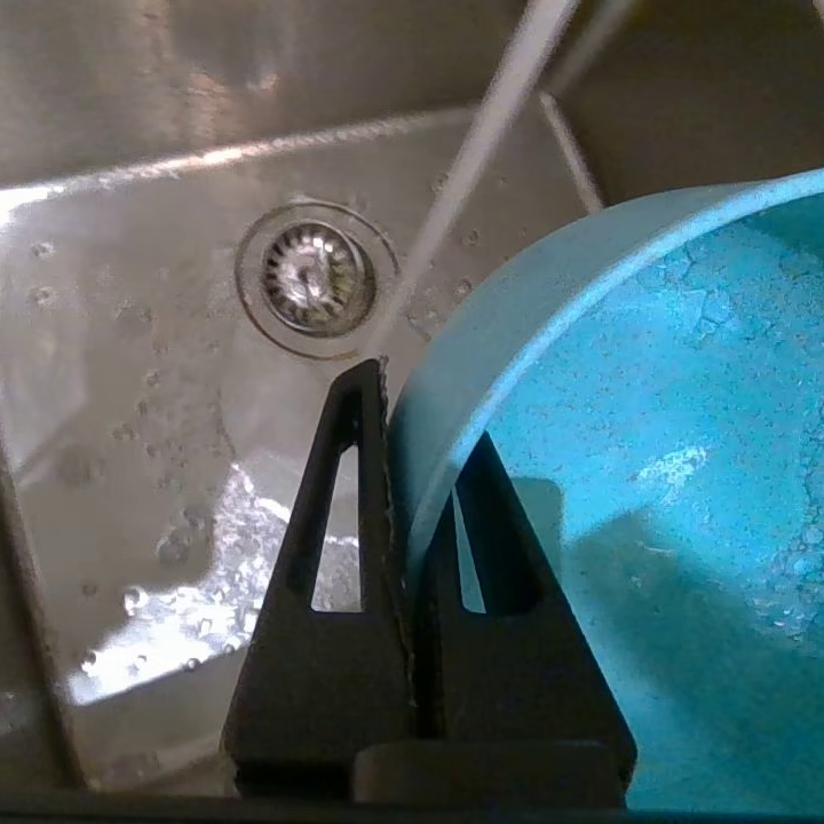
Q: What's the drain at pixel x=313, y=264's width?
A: 98 millimeters
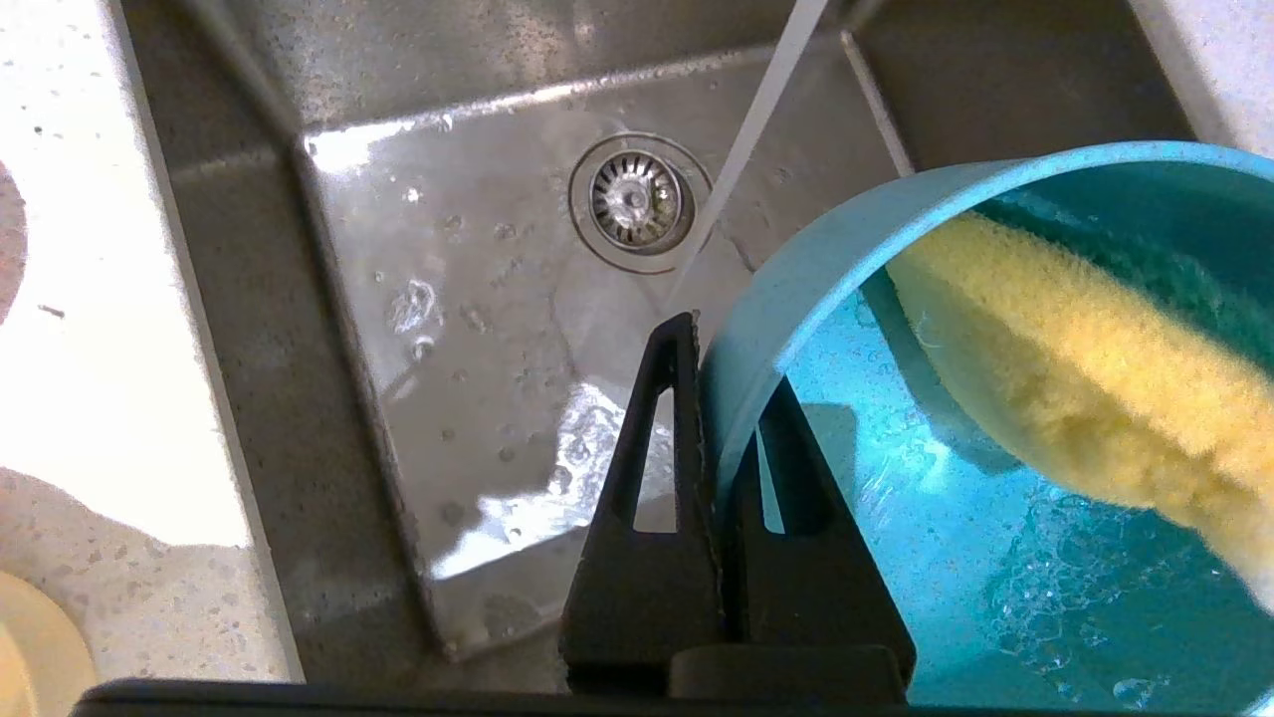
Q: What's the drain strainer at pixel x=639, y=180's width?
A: 98 millimeters
